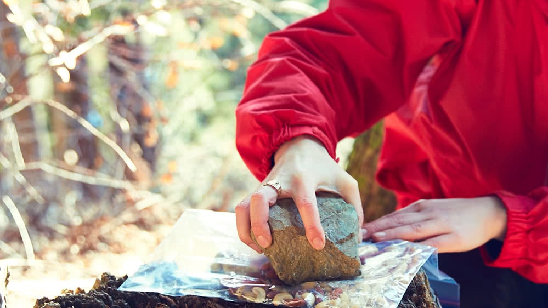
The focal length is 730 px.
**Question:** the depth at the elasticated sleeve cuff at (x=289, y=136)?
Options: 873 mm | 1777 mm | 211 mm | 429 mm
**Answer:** 873 mm

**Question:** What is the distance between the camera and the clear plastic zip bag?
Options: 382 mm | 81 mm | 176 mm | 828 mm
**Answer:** 828 mm

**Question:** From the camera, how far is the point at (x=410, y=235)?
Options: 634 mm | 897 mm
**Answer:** 897 mm

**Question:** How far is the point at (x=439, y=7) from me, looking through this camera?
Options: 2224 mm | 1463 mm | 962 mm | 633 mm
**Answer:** 962 mm

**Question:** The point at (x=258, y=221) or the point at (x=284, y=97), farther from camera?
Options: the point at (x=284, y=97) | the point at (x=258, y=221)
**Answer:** the point at (x=284, y=97)

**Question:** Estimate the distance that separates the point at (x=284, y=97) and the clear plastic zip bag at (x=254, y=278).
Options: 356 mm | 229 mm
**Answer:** 229 mm

